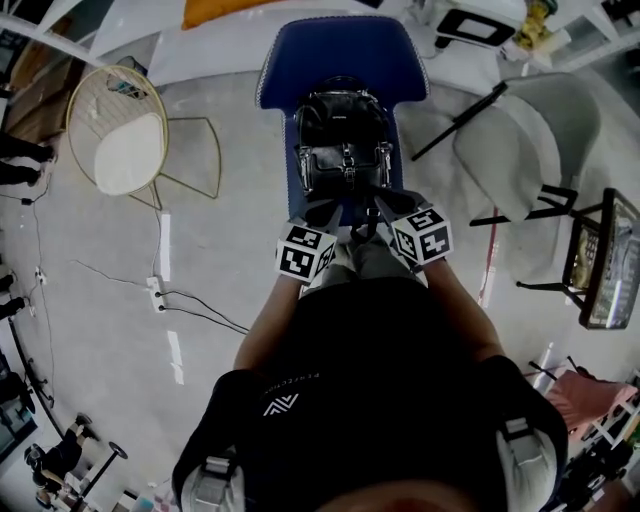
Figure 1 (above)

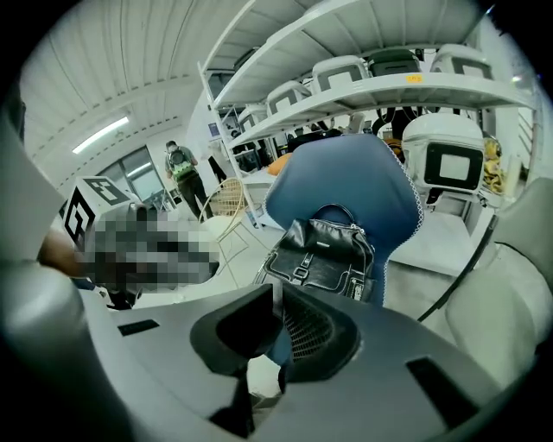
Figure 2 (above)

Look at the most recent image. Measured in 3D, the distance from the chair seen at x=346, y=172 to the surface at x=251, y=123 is 105 cm.
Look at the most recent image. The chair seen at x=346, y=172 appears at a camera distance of 33 cm.
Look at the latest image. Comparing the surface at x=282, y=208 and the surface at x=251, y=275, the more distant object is the surface at x=251, y=275.
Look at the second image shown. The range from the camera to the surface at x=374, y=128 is 89 cm.
